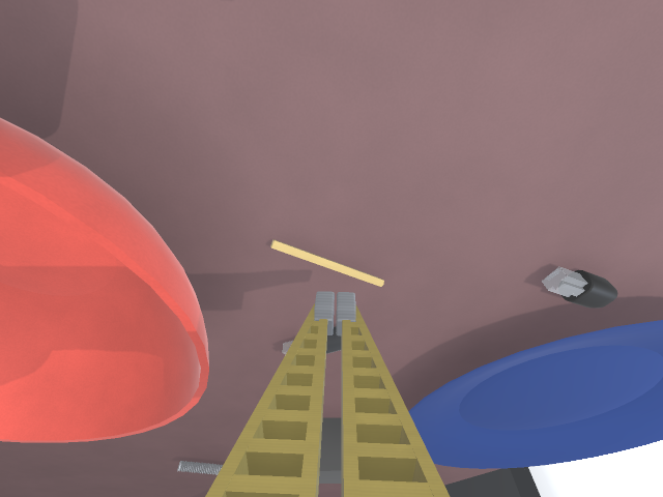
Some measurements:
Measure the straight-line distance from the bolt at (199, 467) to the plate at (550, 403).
approx. 13.8 inches

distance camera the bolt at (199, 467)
approx. 13.3 inches

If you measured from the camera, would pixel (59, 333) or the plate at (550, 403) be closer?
pixel (59, 333)

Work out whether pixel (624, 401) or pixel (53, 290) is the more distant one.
pixel (624, 401)

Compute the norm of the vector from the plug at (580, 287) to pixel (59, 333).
approx. 10.6 inches

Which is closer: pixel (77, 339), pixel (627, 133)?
pixel (627, 133)

